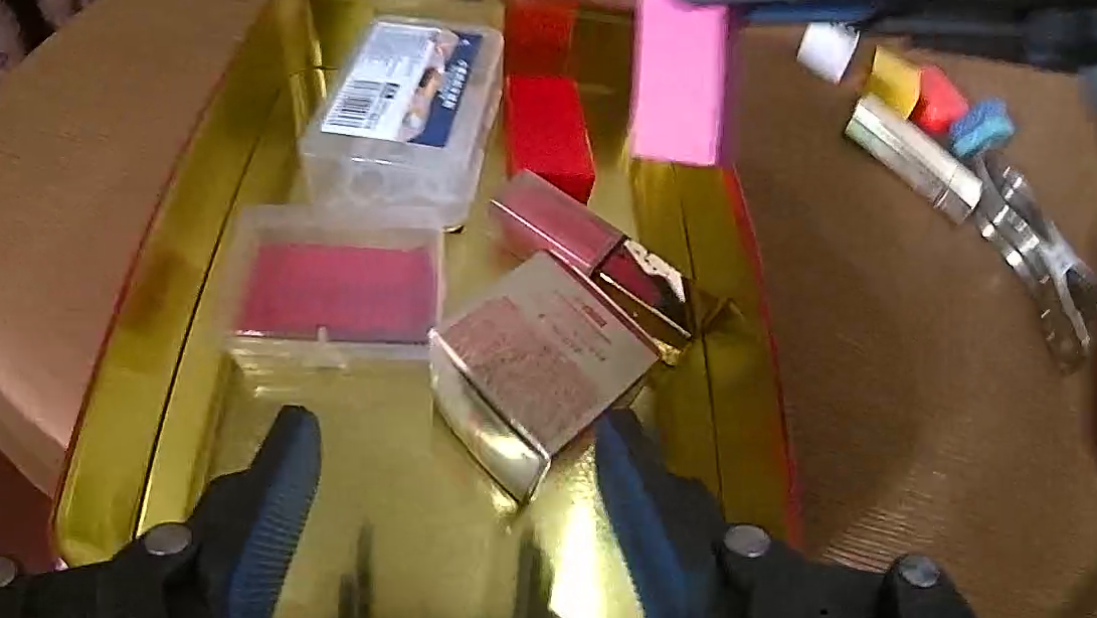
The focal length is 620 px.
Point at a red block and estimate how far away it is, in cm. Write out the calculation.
Position in the image: (547, 141)
Endpoints: (506, 138), (587, 138)
Size in the image = 587 - 506 = 81 px
Physical size ~ 3.2 cm
Distance = focal length * physical size / size in the image = 620 * 3.2 / 81 = 24.5 cm
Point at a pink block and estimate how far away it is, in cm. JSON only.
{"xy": [687, 58], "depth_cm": 15.3}
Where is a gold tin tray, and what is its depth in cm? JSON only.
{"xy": [413, 559], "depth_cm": 16.7}
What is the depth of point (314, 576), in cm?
16.4
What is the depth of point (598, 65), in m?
0.261
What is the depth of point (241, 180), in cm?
22.0
